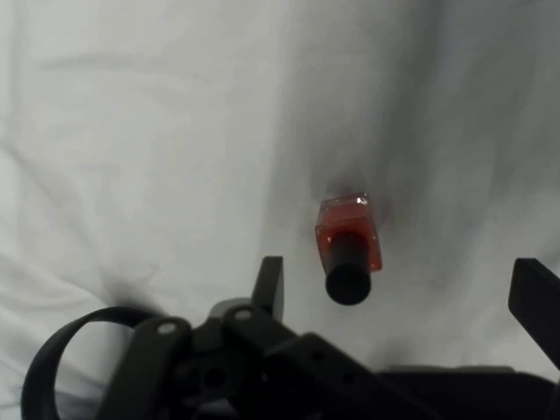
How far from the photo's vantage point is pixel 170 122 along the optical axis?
23.1 centimetres

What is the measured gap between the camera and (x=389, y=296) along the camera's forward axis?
24.1 cm

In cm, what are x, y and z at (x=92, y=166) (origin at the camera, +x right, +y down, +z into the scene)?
(-10.2, -2.4, 24.4)

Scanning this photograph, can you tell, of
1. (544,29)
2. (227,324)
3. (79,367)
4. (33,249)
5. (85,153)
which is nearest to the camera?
(227,324)

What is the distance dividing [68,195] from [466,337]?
0.241 meters

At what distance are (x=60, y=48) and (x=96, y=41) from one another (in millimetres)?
19

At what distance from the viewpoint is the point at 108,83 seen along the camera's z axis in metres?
0.230

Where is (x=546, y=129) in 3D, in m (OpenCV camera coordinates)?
(0.133, -0.040, 0.203)

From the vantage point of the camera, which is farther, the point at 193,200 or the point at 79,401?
the point at 79,401

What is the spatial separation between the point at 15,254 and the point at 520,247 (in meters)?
0.288

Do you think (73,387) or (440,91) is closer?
(440,91)

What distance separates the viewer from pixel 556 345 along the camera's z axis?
124mm

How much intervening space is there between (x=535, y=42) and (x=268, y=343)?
190mm

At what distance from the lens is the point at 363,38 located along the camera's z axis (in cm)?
20.4

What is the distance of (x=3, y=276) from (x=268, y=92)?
7.65 inches

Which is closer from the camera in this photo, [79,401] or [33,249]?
[33,249]

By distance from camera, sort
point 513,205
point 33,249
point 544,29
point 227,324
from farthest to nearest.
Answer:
point 33,249 > point 513,205 > point 544,29 > point 227,324

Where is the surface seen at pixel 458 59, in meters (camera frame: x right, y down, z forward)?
(0.086, -0.073, 0.200)

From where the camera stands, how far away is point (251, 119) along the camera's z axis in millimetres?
224

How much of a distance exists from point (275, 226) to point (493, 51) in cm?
14.1

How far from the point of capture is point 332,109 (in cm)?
21.6

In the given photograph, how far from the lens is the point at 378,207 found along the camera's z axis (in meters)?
0.227

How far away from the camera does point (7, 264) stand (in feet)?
0.883
